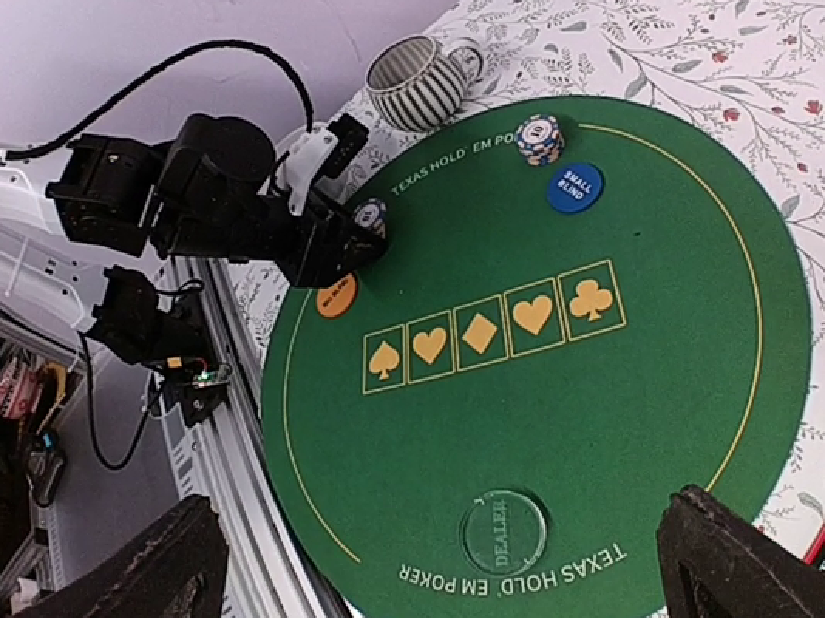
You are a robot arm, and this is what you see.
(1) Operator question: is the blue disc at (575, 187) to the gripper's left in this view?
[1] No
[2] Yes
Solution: [1] No
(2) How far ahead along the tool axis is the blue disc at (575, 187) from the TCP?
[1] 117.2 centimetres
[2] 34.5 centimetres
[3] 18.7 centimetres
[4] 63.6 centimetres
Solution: [2] 34.5 centimetres
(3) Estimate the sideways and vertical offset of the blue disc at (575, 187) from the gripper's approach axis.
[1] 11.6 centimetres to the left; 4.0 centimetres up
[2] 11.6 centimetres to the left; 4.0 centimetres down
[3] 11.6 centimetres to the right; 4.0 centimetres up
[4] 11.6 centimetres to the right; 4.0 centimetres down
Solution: [4] 11.6 centimetres to the right; 4.0 centimetres down
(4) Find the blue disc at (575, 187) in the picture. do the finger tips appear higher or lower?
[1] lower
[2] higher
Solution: [1] lower
